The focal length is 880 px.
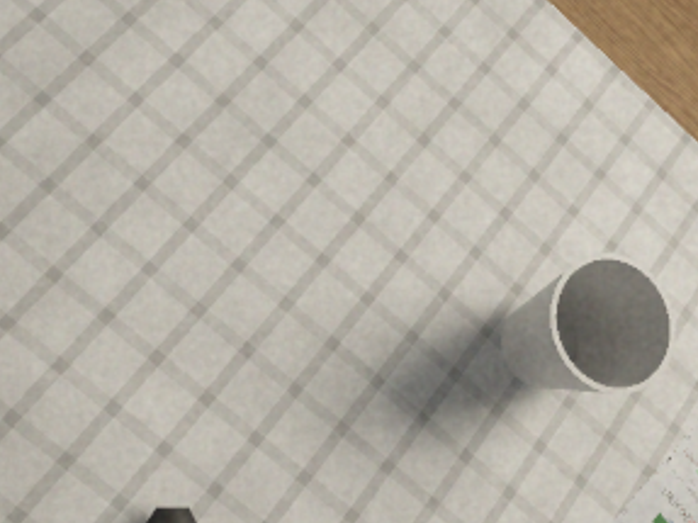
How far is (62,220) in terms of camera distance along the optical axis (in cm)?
44.0

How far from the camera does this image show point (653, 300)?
0.439 metres

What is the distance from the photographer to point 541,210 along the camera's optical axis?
20.24 inches

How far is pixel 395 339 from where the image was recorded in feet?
1.547

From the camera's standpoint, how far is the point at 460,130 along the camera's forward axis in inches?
20.15

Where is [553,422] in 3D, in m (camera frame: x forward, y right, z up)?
(0.485, 0.115, -0.090)

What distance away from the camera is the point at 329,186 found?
48.2 centimetres

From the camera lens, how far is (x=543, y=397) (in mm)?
487

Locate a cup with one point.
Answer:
(594, 329)

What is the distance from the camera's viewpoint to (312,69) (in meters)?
0.495
